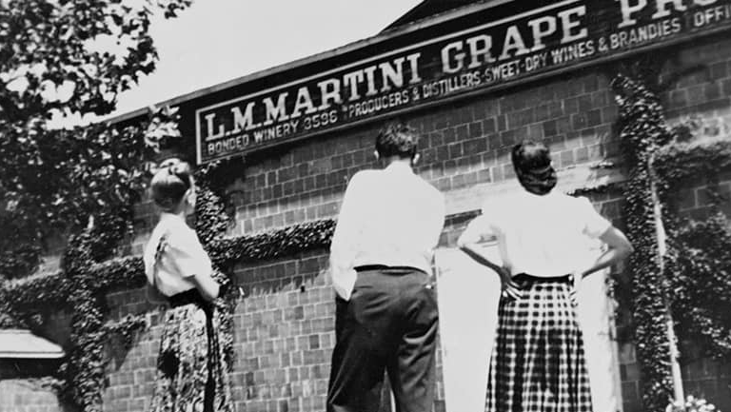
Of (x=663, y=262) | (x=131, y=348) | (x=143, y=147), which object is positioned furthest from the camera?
(x=131, y=348)

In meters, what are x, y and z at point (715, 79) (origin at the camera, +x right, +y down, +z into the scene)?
(2.50, -0.90, 6.11)

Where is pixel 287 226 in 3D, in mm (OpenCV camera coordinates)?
(-725, 196, 8108)

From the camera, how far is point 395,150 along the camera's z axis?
363cm

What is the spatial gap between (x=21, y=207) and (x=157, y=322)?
2.57 meters

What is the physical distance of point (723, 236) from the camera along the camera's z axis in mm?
6009

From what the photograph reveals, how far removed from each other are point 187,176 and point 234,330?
15.5 feet

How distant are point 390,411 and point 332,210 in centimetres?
186

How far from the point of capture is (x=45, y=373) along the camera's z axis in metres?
9.37

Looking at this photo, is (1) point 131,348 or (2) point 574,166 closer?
(2) point 574,166

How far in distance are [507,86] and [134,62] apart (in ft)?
9.81

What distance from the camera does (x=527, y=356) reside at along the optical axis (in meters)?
3.30

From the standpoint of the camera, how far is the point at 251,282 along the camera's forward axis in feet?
27.4

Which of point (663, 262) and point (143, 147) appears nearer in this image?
point (663, 262)

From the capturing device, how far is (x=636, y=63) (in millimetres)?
6381

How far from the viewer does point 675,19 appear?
6.06 meters

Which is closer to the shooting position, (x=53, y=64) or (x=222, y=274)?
(x=53, y=64)

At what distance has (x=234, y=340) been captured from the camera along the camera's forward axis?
8304 mm

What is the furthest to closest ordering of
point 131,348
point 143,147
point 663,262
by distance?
point 131,348
point 143,147
point 663,262

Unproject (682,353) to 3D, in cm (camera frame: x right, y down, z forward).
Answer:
(227, 105, 612)

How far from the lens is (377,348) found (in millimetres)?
3232

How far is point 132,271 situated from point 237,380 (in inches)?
66.4

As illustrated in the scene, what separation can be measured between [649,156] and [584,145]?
51 centimetres
